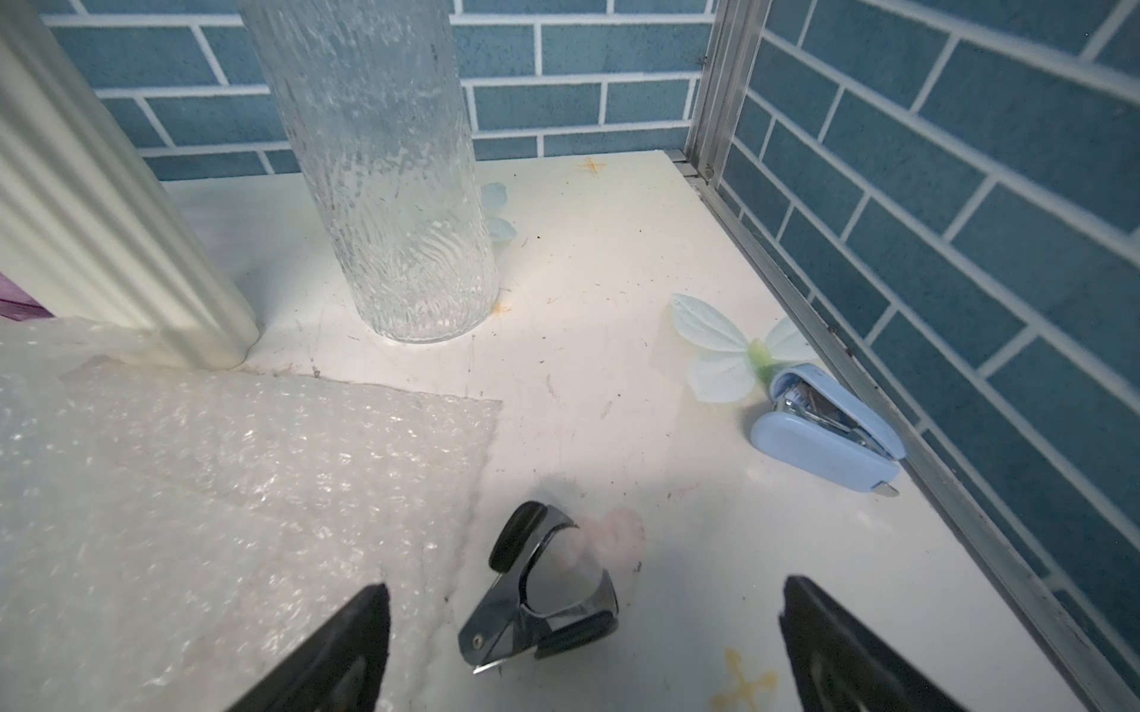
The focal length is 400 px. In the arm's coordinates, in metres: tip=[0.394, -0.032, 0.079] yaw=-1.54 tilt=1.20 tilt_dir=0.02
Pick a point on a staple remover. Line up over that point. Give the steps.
Staple remover: at (509, 615)
Going straight down, the gripper lands at: (570, 642)
Offset right in the picture ~ -0.022 m
Offset up in the picture ~ 0.009 m
Picture right, in the arm's axes = (cos(yaw), sin(yaw)) = (cos(-1.54), sin(-1.54)) = (0.031, -1.000)
Picture up, in the arm's axes = (-sin(yaw), cos(yaw)) = (1.000, 0.031)
Move = offset right * picture right + offset up * picture up = -0.022 * (0.031, -1.000) + 0.009 * (1.000, 0.031) = (0.008, 0.022) m
New position = tip + move = (0.394, -0.032) + (0.008, 0.022) = (0.402, -0.010) m
Length of the move = sqrt(0.008**2 + 0.022**2) = 0.023 m
Lined up to begin with (within 0.02 m)? 0.023 >= 0.02, so no
